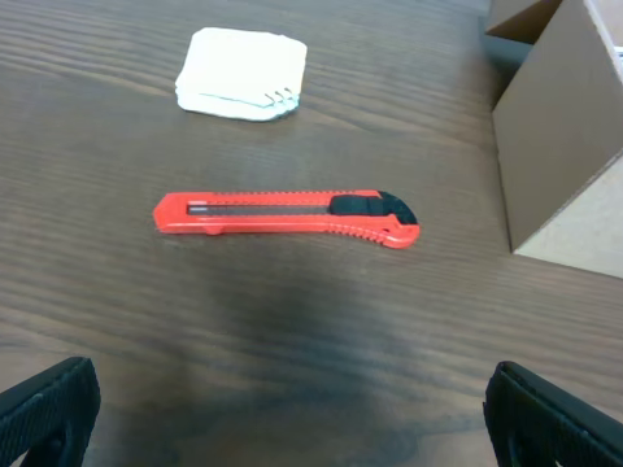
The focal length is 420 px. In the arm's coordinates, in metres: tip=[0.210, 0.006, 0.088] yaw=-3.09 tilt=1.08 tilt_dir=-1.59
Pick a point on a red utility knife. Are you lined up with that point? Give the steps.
Red utility knife: pixel (369, 214)
Going straight down, the gripper lands at: (257, 450)
Gap right in the picture: about 0.056 m
Gap up in the picture: about 0.121 m
Picture right, in the arm's axes = (cos(yaw), sin(yaw)) = (cos(-3.09), sin(-3.09)) = (-0.999, -0.052)
Picture up, in the arm's axes = (-sin(yaw), cos(yaw)) = (0.052, -0.999)
Move = gap right * picture right + gap up * picture up = 0.056 * (-0.999, -0.052) + 0.121 * (0.052, -0.999) = (-0.050, -0.124) m
Target = tip + move = (0.210, 0.006) + (-0.050, -0.124) = (0.160, -0.118) m
Distance to move = sqrt((-0.050)^2 + (-0.124)^2) = 0.134 m
Lined up (within 0.02 m)? 0.134 >= 0.02, so no
